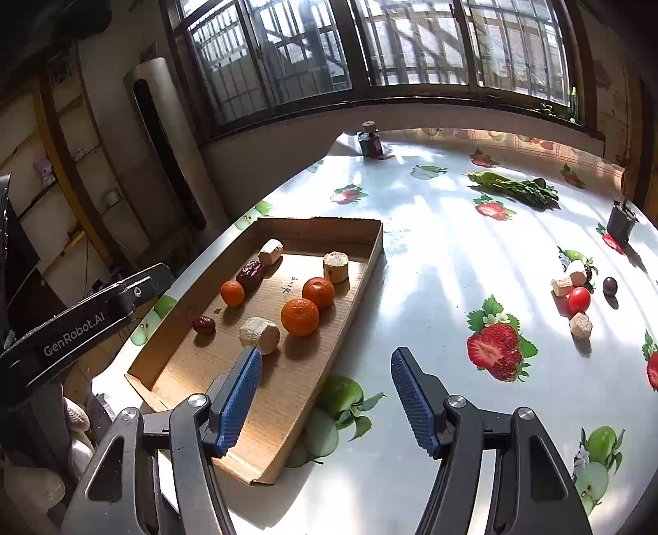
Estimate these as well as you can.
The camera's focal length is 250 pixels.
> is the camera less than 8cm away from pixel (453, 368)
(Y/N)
N
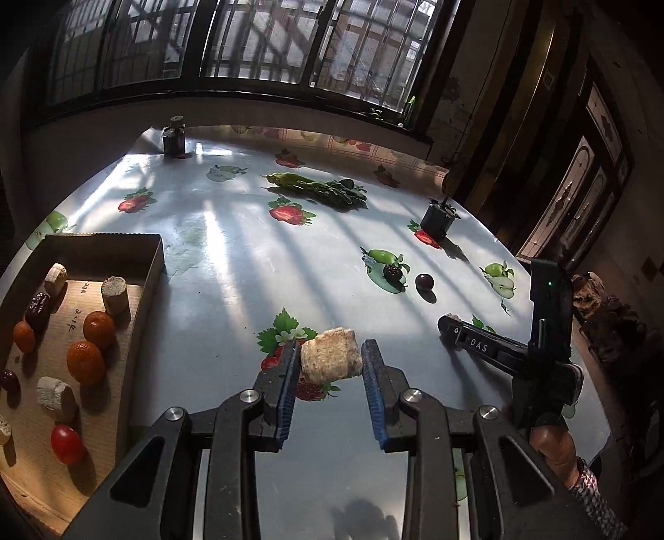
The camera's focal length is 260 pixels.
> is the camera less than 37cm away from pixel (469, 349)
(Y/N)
Y
